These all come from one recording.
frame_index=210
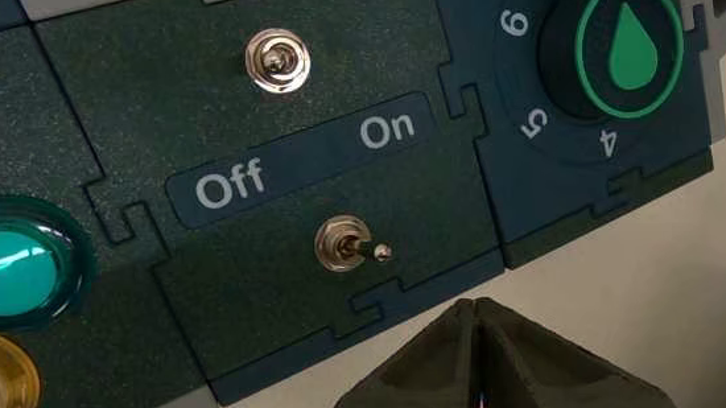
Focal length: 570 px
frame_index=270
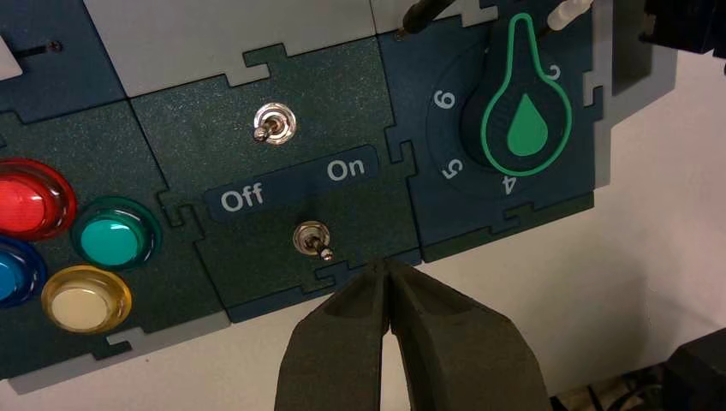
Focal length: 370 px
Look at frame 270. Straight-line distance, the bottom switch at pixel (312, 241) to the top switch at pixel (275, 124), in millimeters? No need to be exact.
54
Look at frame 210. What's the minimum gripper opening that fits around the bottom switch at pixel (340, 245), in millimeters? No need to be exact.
17
